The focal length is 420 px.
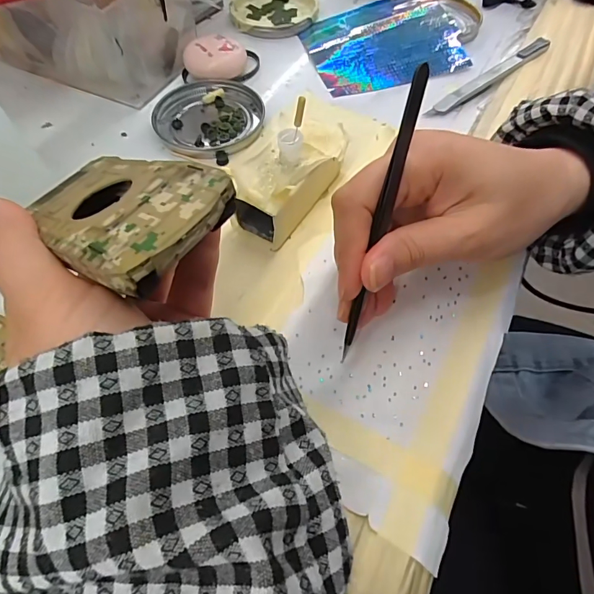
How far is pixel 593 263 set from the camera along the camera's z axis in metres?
0.23

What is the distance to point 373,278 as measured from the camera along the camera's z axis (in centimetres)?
16.9

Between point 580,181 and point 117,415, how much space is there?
220mm

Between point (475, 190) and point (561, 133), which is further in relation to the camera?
point (561, 133)

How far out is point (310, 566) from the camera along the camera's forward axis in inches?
4.13

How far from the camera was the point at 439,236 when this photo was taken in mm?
180

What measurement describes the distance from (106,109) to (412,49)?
253mm

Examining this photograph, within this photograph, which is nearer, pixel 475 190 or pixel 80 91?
pixel 475 190

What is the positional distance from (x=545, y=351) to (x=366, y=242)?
0.30m

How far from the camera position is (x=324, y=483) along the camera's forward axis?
11.8 cm

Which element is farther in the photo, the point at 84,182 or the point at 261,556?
the point at 84,182

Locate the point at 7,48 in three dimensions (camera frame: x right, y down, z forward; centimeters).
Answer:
(-23.4, -20.1, 33.2)

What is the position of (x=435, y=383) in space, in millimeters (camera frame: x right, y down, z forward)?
(67, 42, 206)

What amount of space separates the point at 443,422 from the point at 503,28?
366mm

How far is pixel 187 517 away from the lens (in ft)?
0.32

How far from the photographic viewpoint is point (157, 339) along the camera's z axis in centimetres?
11.0

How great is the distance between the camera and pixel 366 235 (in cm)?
17.5

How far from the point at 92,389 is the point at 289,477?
0.180 feet

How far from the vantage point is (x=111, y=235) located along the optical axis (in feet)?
0.41

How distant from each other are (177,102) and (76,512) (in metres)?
0.30

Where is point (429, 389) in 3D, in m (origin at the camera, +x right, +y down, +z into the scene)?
(0.064, 0.044, 0.204)

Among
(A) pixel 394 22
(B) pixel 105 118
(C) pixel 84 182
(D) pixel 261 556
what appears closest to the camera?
(D) pixel 261 556

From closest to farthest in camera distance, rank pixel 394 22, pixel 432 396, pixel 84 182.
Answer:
pixel 84 182 → pixel 432 396 → pixel 394 22
